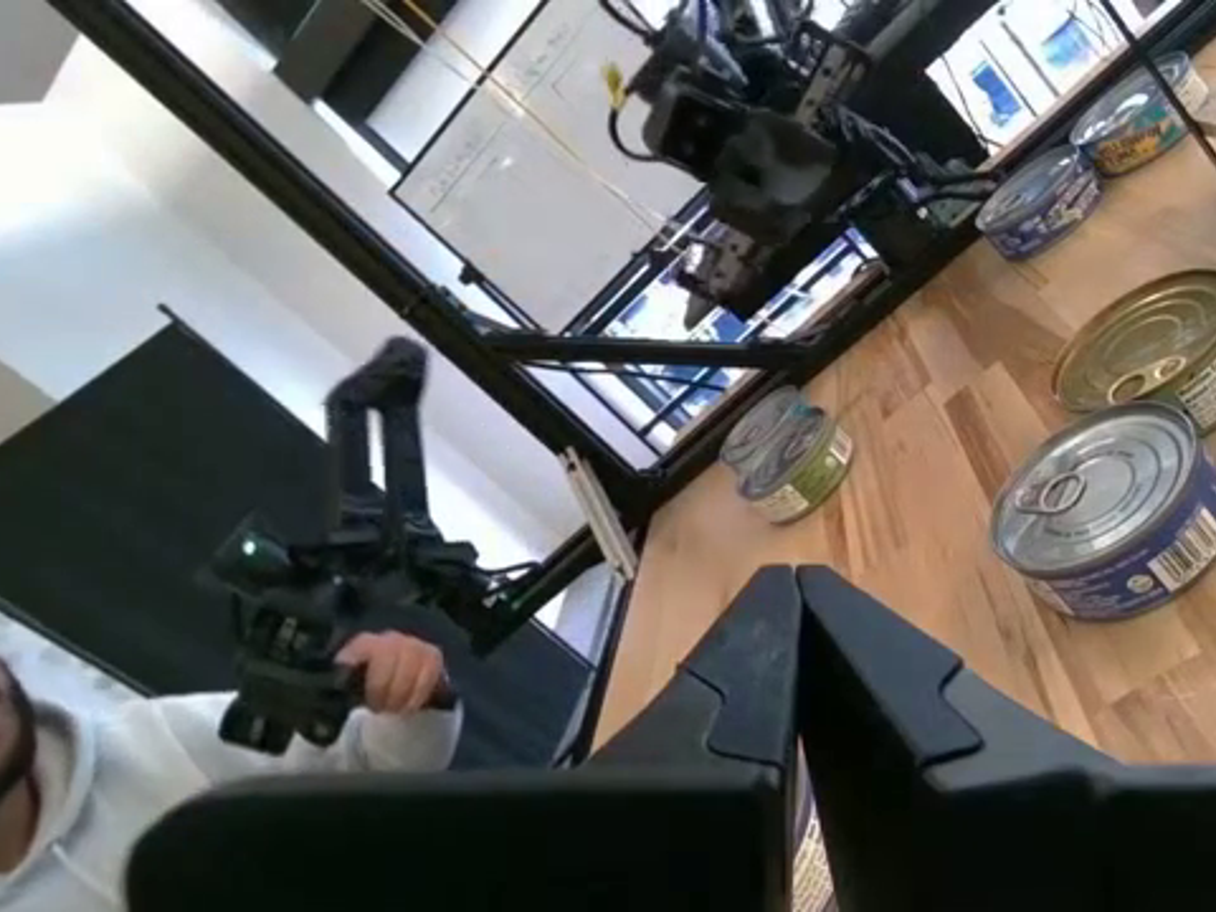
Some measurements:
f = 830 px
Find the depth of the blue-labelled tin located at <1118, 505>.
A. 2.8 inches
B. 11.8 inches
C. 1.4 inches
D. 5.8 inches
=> B
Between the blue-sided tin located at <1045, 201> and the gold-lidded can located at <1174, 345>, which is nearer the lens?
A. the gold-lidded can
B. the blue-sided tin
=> A
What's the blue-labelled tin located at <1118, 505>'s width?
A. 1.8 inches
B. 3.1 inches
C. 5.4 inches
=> B
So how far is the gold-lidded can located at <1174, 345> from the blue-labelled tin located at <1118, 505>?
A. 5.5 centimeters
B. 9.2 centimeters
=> B
